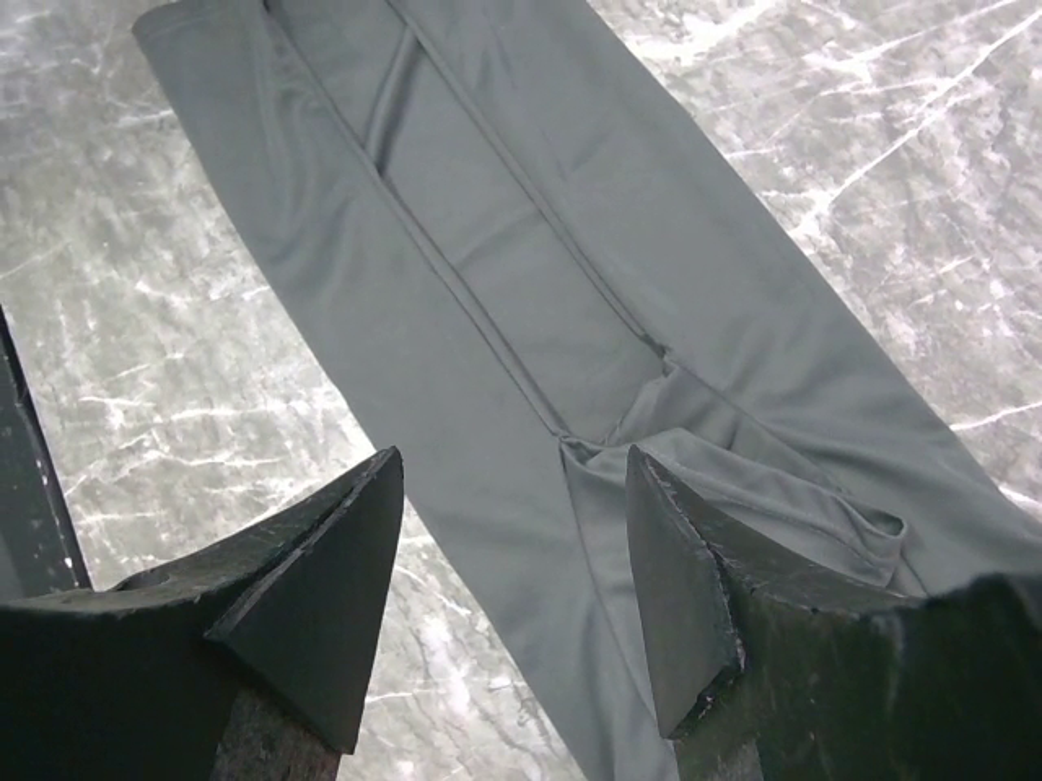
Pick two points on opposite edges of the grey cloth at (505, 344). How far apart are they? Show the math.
Actual span ≈ 23.6 cm
Endpoints: (368, 433), (747, 189)
Span in the image = √((747 - 368)² + (433 - 189)²) = 451 px
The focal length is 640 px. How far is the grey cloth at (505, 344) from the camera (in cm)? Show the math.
Distance from the camera = focal length × actual span / span in the image = 640 × 23.6 / 451 = 33.5 cm
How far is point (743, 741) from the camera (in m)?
0.07
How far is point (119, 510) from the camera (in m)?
0.37
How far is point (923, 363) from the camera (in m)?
0.31
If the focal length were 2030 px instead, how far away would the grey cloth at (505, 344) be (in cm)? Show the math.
Distance from the camera = focal length × actual span / span in the image = 2030 × 23.6 / 451 = 106.2 cm
